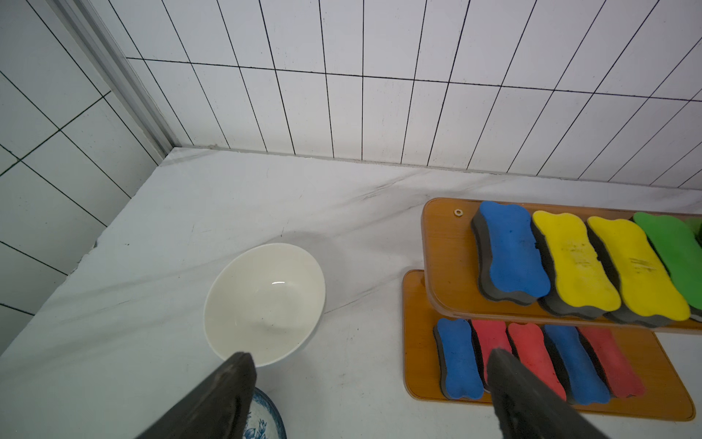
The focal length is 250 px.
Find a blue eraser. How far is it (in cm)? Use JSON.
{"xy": [512, 251], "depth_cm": 16.5}
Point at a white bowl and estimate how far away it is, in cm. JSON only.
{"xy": [265, 300], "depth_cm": 29.7}
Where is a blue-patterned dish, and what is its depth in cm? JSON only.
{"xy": [265, 417], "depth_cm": 22.0}
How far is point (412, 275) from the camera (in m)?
0.321
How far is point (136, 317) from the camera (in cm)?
29.1
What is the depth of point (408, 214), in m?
0.386
